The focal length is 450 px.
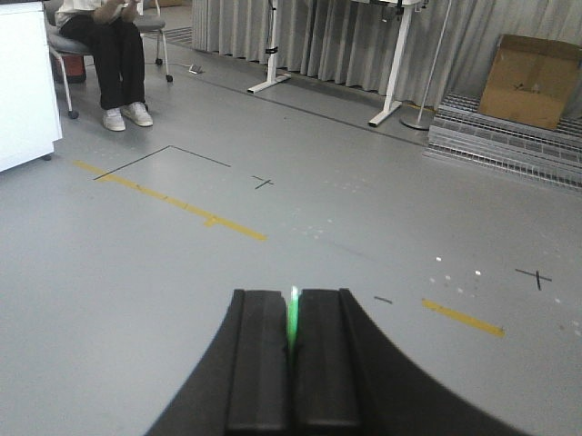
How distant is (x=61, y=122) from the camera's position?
2687mm

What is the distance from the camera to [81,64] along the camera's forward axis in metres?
3.256

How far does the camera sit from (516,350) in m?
1.504

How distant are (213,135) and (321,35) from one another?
167.1 centimetres

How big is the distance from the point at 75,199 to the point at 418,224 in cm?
156.6

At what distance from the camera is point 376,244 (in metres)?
1.944

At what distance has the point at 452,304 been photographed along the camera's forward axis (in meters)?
1.665

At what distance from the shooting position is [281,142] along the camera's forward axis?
2.792 metres

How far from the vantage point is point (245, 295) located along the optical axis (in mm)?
116

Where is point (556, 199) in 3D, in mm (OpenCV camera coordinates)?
(1493, -17, 2528)

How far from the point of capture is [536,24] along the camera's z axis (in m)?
3.244

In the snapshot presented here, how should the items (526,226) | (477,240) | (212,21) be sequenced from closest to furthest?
(477,240) → (526,226) → (212,21)

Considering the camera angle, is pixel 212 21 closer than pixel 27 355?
No

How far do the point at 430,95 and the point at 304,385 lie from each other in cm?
385.2

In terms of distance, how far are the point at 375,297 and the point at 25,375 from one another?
1.122 metres

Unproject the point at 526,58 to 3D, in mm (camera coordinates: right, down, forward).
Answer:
(1462, -890, 2790)

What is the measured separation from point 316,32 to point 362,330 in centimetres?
405.2

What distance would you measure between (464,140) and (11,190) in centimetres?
255.8

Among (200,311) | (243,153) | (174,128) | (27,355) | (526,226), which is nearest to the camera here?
(27,355)

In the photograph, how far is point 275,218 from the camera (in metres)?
2.036

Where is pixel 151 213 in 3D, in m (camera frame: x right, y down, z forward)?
(-0.603, 0.050, 1.955)

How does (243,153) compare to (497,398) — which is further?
(243,153)

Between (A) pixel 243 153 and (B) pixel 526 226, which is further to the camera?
(A) pixel 243 153
